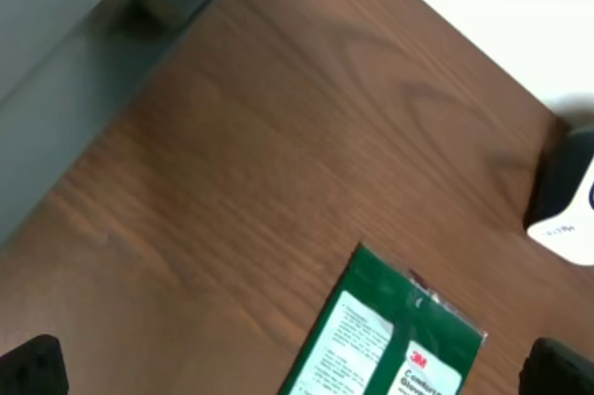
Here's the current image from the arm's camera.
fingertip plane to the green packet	22.6 cm
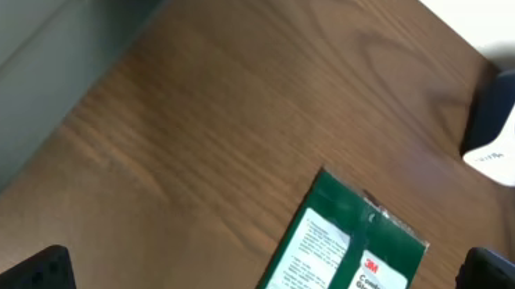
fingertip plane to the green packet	22.6 cm
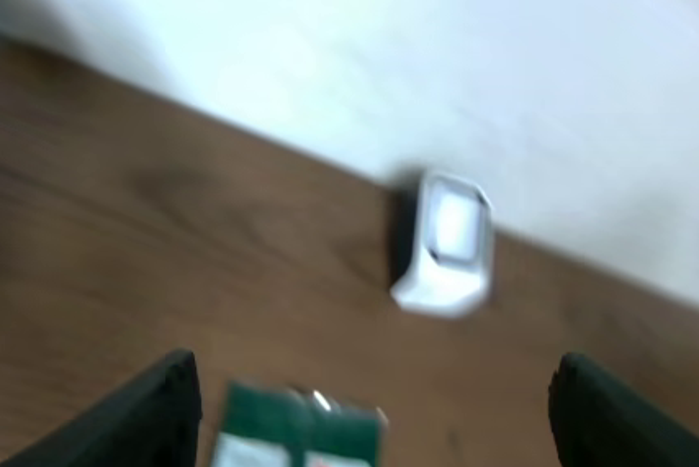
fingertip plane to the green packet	22.2 cm
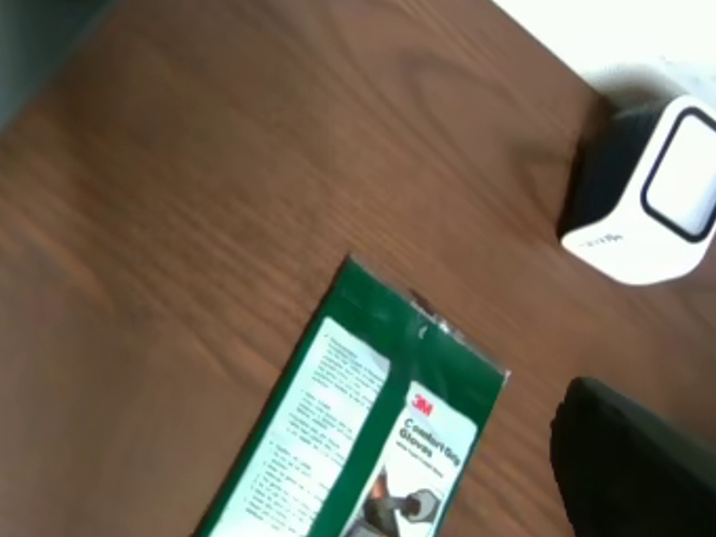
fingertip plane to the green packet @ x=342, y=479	20.4 cm
